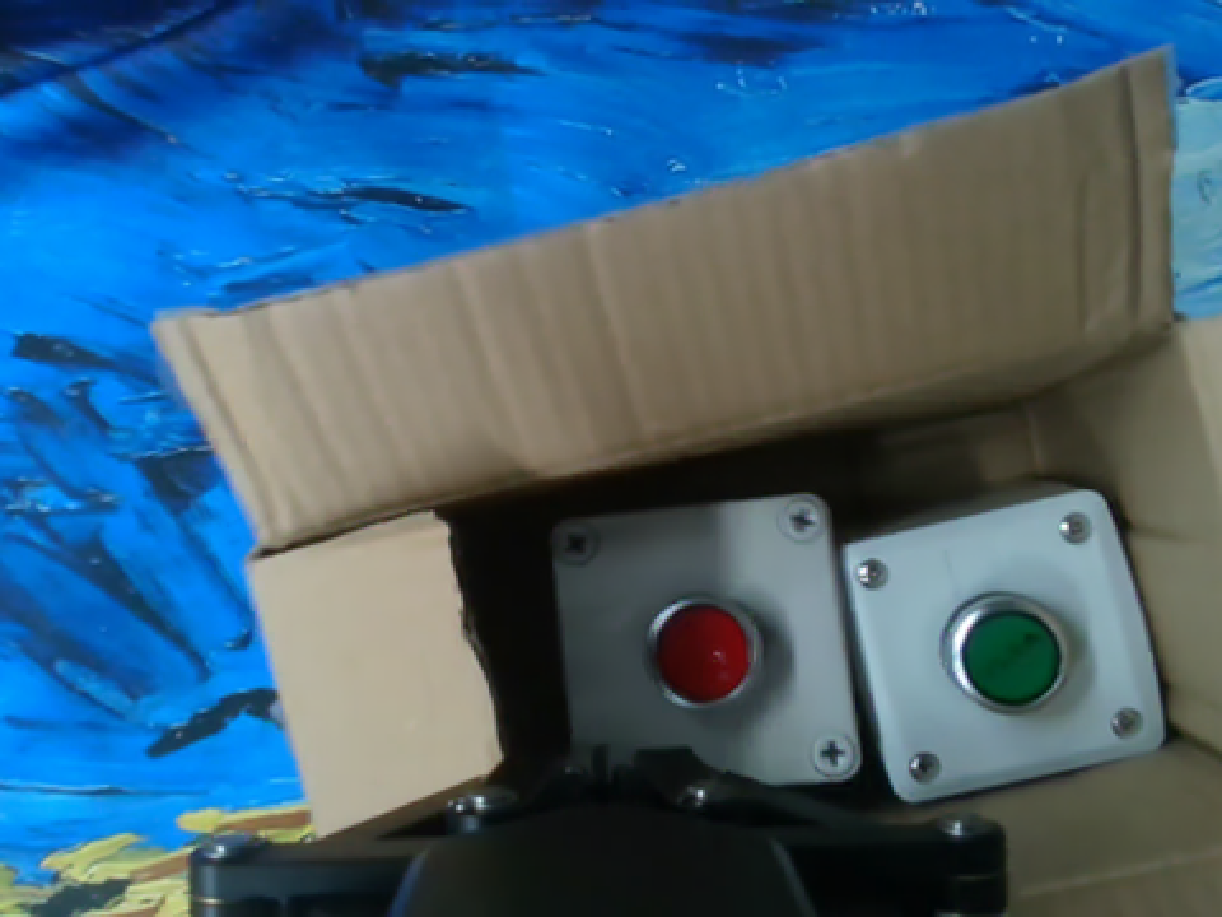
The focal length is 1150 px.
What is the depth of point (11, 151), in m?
0.415
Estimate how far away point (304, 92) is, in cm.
40.9
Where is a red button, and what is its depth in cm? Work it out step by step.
Position in the image: (703, 645)
Edge pixels: (655, 653), (752, 653)
Apparent size = 752 - 655 = 97 px
True size ≈ 2.4 cm
Depth = focal length * true size / apparent size = 1150 * 2.4 / 97 = 28.5 cm
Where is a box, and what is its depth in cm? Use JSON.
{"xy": [869, 329], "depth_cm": 23.7}
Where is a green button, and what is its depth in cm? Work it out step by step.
Position in the image: (1009, 650)
Edge pixels: (963, 659), (1060, 659)
Apparent size = 1060 - 963 = 97 px
True size ≈ 2.4 cm
Depth = focal length * true size / apparent size = 1150 * 2.4 / 97 = 28.5 cm
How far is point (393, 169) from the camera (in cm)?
40.6
